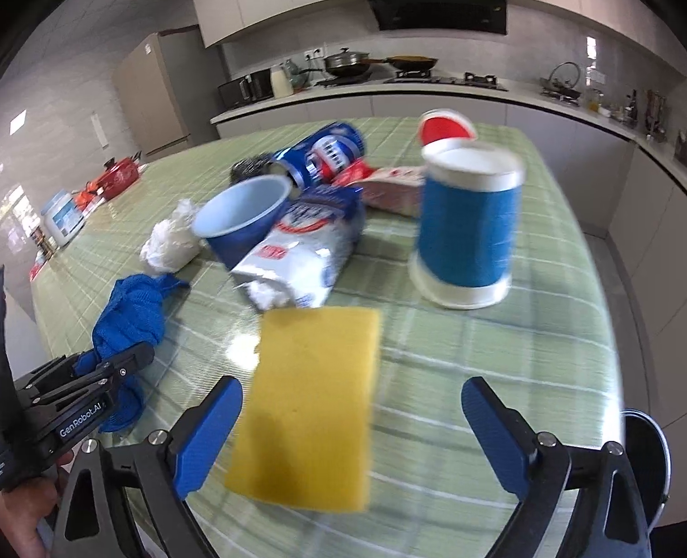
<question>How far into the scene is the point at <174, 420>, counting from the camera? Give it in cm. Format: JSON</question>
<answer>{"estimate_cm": 13.6}</answer>
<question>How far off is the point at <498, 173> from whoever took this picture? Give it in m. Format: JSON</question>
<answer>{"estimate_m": 0.110}</answer>
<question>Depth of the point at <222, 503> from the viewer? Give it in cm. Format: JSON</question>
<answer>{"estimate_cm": 9.8}</answer>
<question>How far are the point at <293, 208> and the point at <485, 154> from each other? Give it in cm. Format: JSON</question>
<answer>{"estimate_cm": 12.7}</answer>
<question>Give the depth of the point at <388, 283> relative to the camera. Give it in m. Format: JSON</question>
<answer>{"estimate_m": 0.184}</answer>
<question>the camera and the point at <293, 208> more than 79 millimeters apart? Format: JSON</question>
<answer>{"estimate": true}</answer>
